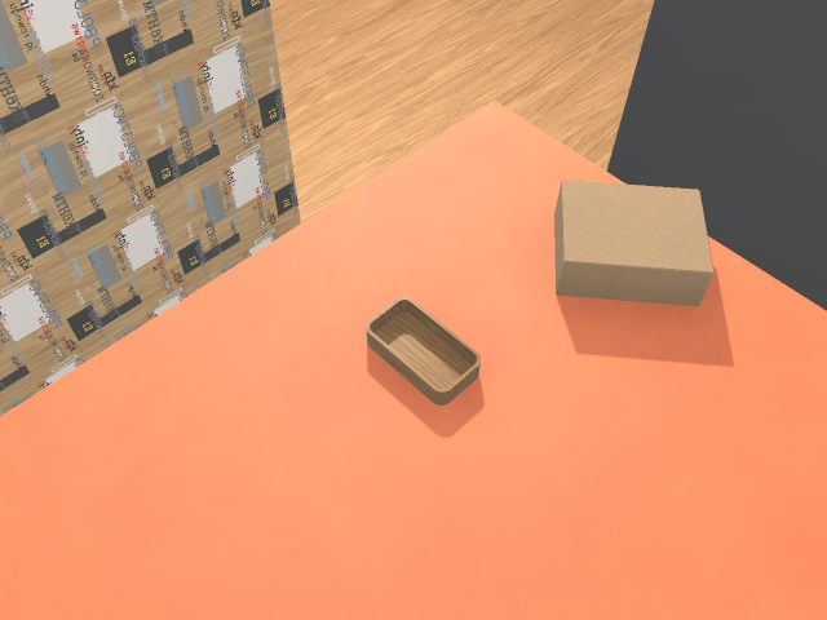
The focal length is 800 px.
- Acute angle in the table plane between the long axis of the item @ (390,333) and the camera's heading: 46°
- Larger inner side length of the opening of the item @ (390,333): 7 centimeters
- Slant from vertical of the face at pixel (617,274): 0°
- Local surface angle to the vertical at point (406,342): 90°
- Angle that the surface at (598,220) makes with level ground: 0°
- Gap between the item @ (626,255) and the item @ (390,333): 9 centimeters
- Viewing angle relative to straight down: 37°
